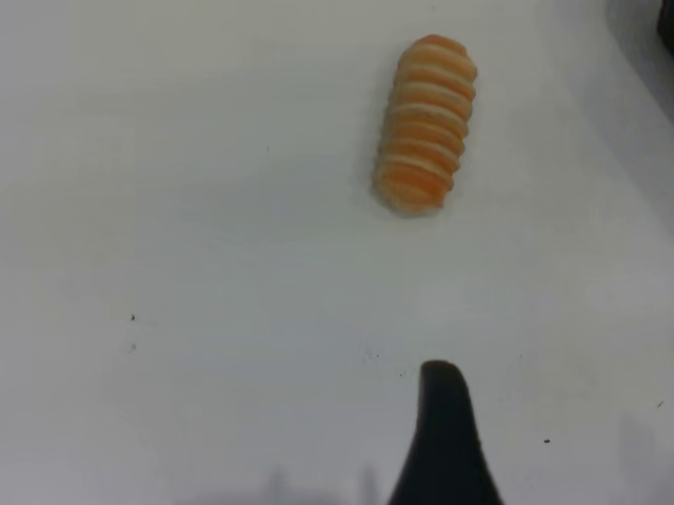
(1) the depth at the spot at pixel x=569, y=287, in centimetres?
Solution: Looks like 48.1 cm.
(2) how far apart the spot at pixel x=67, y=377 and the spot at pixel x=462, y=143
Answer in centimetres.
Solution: I'd say 32.8 cm.
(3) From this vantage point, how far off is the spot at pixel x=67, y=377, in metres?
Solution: Depth: 0.439 m.
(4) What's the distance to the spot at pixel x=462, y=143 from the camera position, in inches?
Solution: Roughly 19.4 in from the viewpoint.
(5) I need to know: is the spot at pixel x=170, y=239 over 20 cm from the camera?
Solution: Yes.
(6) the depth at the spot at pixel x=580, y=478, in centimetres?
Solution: 43.5 cm.
